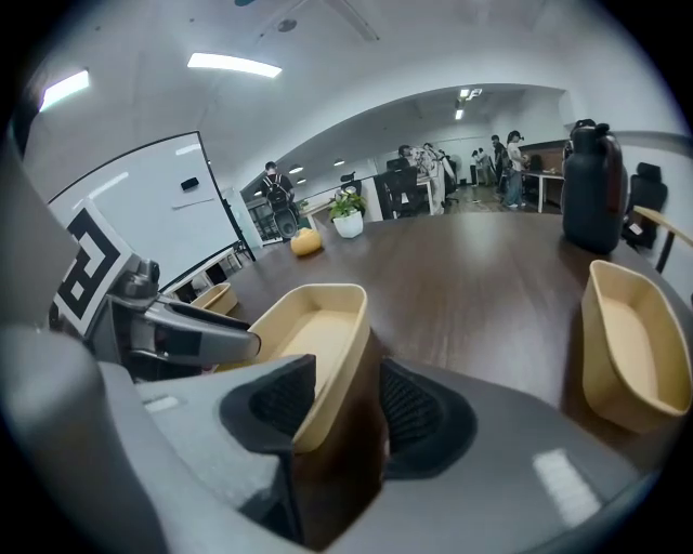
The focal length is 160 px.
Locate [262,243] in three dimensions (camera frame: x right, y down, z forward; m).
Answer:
(-3.188, -1.293, 5.458)

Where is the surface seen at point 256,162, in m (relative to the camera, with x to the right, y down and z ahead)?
(-2.425, -3.010, 3.339)

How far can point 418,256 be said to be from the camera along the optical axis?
275 mm

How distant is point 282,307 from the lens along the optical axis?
17.1 cm

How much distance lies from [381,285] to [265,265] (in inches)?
17.96

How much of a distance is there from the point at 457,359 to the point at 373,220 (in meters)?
3.188

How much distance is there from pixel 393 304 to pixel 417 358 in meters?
0.077

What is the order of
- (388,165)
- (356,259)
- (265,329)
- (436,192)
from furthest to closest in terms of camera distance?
1. (436,192)
2. (388,165)
3. (356,259)
4. (265,329)

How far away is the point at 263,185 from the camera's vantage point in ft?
7.196

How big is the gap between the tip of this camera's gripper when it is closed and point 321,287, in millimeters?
91

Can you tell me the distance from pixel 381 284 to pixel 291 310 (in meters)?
0.131

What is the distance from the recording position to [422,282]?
21.1cm

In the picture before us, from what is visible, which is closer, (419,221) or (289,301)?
(289,301)

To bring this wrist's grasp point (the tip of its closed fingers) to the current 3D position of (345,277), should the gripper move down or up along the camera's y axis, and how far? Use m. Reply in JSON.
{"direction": "up", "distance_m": 0.056}

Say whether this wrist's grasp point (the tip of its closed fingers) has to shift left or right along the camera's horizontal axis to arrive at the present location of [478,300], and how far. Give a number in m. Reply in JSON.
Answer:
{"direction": "right", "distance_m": 0.149}

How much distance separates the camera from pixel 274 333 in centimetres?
16.0

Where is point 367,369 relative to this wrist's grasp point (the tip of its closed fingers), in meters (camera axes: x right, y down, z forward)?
(0.022, 0.027, 0.027)

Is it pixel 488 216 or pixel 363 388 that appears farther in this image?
pixel 488 216

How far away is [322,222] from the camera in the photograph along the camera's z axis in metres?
3.576

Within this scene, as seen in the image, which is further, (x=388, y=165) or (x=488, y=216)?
(x=388, y=165)

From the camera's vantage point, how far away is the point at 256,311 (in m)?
0.281

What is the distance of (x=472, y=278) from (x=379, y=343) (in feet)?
0.492

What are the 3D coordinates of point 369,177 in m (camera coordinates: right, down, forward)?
(0.338, -1.767, 2.564)

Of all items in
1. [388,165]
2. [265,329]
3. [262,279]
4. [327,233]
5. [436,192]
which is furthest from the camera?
[436,192]

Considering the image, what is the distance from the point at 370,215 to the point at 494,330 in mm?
3159

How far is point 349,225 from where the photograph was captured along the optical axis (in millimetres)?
469

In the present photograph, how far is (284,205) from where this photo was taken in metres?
2.317
